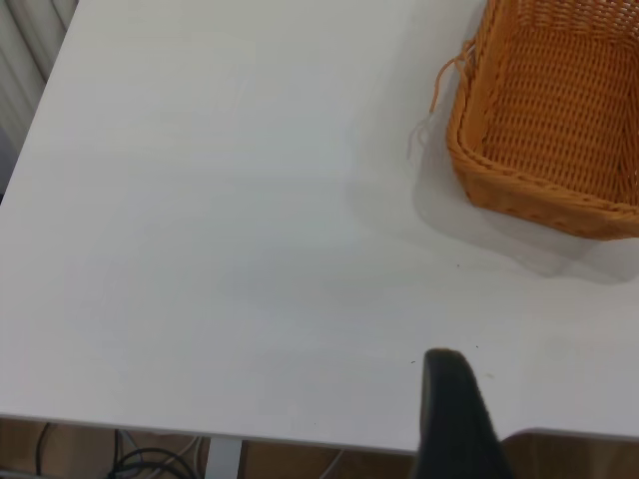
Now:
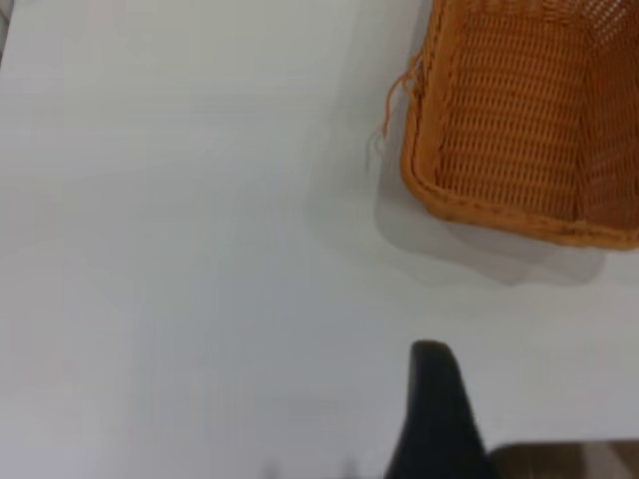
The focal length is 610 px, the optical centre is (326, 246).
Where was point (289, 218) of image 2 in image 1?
[329, 191]
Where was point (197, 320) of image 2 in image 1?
[229, 276]
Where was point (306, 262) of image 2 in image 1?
[341, 233]
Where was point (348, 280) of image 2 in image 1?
[383, 254]
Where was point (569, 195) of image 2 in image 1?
[610, 196]
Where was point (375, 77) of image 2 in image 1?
[424, 73]
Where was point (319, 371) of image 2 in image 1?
[345, 337]
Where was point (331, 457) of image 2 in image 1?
[351, 421]
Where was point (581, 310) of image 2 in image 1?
[618, 306]
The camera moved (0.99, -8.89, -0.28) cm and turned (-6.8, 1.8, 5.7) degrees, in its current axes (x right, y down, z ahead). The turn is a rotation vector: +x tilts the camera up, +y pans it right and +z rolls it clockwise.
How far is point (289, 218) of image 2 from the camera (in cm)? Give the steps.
Same point in image 1: (329, 191)
Lens distortion: small
With the camera's turn undone = (329, 191) rotated by (6.8, -1.8, -5.7) degrees = (300, 118)
Parallax in y = 118 - 218 = -100 px
Pixels from centre = 118 - 246 = -128 px
Depth = (focal length × move down - pixels from centre × move ahead) / parallax = (610 × (-8.89) - (-128) × (-0.28)) / (-100) = (-5422.9 - 35.84) / (-100) = -5458.74 / (-100) = 54.6 cm
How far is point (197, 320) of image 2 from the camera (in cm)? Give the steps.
Same point in image 1: (229, 276)
Lens distortion: small
With the camera's turn undone = (229, 276) rotated by (6.8, -1.8, -5.7) degrees = (209, 214)
Parallax in y = 214 - 320 = -106 px
Pixels from centre = 214 - 246 = -32 px
Depth = (focal length × move down - pixels from centre × move ahead) / parallax = (610 × (-8.89) - (-32) × (-0.28)) / (-106) = (-5422.9 - 8.96) / (-106) = -5431.86 / (-106) = 51.2 cm
